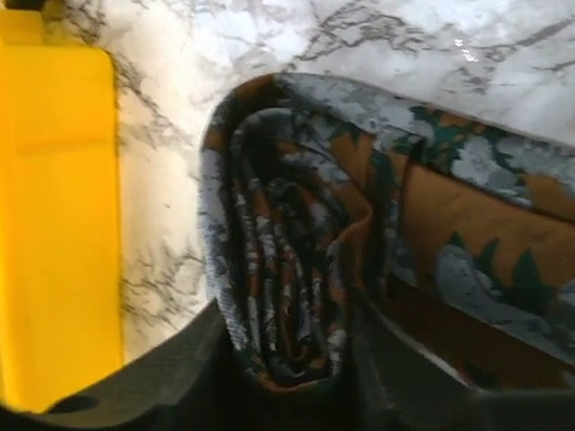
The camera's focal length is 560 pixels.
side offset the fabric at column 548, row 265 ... Right by 5.8 cm
